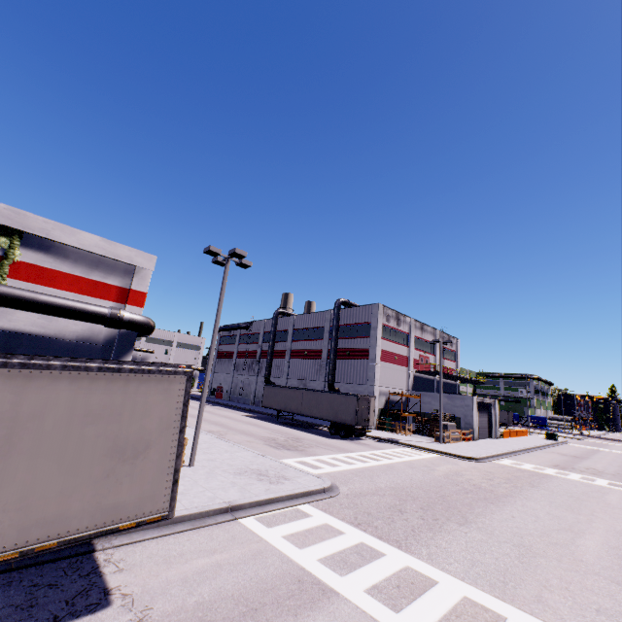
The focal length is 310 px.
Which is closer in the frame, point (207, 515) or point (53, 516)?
point (53, 516)

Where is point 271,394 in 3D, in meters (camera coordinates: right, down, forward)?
(-4.79, 10.11, 37.84)

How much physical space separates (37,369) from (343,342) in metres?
37.9

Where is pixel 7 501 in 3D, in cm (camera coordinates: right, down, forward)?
(-431, 270, 441)

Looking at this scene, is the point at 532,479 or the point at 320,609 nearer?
the point at 320,609

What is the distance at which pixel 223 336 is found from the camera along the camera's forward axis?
66000mm

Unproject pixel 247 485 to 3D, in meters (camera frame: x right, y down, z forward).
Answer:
(-2.41, 6.62, 11.80)

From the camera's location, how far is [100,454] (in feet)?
17.1

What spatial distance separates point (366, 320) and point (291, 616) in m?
35.0

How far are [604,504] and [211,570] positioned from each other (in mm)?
19184

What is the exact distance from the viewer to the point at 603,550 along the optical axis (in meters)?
10.0

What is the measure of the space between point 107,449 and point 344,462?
52.4 ft

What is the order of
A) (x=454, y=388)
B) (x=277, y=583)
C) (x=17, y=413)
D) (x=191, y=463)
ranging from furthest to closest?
(x=454, y=388) > (x=191, y=463) > (x=277, y=583) > (x=17, y=413)

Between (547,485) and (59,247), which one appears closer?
(59,247)

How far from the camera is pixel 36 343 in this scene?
15.6m

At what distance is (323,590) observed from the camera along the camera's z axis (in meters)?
6.53

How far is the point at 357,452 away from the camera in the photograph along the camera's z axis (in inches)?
874

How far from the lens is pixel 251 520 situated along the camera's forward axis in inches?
373

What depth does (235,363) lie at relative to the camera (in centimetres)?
5972

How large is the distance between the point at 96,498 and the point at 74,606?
6.98 feet

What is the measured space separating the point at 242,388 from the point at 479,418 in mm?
37272

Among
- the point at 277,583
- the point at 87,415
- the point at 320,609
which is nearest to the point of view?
the point at 87,415

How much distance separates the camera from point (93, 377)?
526 cm
